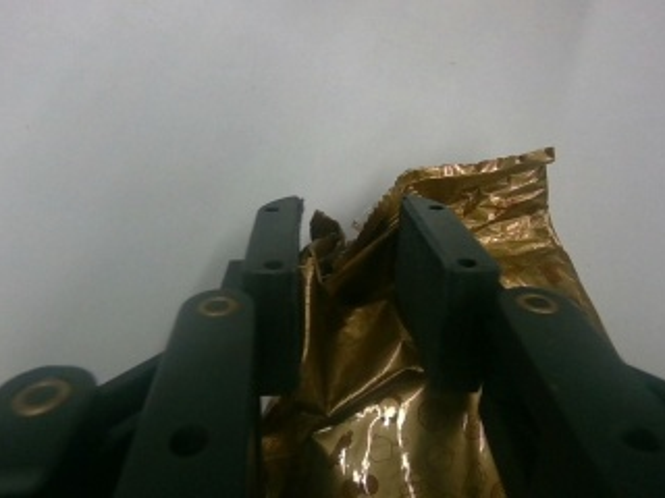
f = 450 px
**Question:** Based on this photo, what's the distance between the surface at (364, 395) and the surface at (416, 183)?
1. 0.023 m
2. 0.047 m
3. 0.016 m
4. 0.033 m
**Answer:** 2

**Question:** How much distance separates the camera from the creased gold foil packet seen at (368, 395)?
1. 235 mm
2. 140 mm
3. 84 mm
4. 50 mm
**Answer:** 3

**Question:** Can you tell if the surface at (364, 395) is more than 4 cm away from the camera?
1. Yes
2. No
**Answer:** 1

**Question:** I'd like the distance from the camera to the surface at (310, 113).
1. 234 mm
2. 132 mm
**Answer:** 2

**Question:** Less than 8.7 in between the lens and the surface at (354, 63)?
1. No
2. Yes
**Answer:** 2

